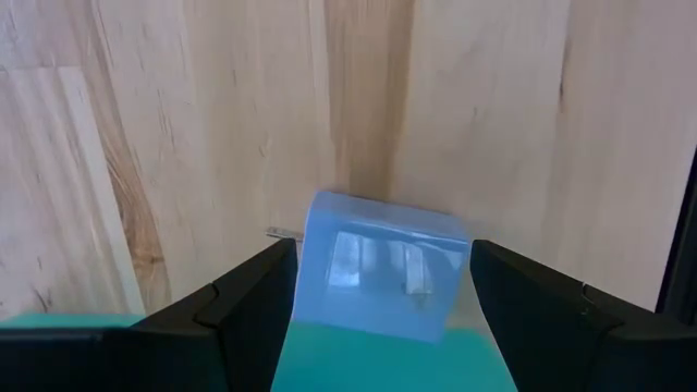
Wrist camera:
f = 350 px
farther from lens, the spot at pixel column 242, row 311 or the spot at pixel column 309, row 64: the spot at pixel column 309, row 64
the spot at pixel column 94, row 213 depth value: 16.2 cm
the pale blue block at column 380, row 267 → the spot at pixel column 179, row 205 length: 9.6 cm
depth reading for the pale blue block at column 380, row 267: 13.5 cm
